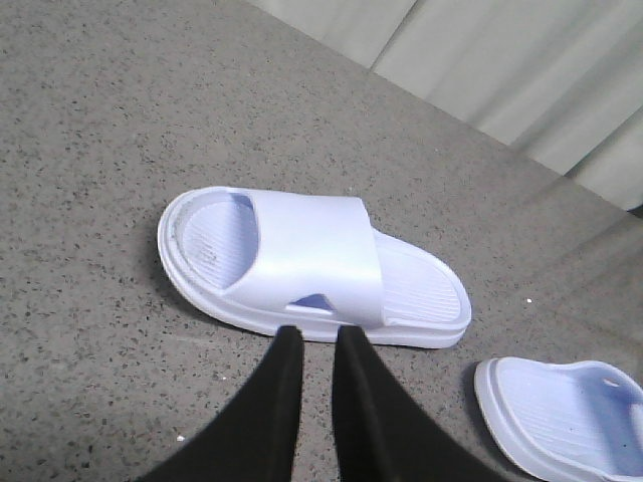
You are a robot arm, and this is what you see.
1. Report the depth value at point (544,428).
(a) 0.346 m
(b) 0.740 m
a
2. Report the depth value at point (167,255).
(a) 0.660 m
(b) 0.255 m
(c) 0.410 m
b
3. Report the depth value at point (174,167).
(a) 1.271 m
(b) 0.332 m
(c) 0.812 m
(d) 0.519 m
b
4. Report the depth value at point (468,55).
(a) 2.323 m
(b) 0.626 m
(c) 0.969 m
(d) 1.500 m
b
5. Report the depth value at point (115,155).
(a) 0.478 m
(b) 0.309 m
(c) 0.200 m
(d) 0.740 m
b
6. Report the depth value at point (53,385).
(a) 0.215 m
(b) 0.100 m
a
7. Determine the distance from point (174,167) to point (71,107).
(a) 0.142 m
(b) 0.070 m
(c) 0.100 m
b
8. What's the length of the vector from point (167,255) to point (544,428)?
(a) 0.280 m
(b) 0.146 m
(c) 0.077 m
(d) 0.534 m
a
